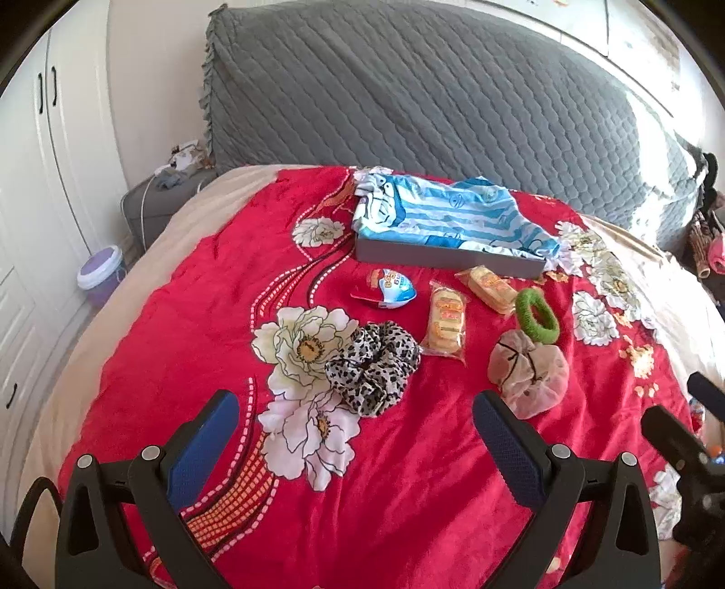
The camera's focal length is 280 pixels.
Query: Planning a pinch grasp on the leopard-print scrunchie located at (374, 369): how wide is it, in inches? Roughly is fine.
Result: 3 in, roughly.
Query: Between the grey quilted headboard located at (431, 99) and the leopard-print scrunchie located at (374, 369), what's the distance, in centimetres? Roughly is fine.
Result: Approximately 73 cm.
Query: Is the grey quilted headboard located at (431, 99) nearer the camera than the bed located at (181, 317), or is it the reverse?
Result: The nearer one is the bed.
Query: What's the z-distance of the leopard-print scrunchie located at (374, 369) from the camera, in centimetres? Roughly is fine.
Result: 26 cm.
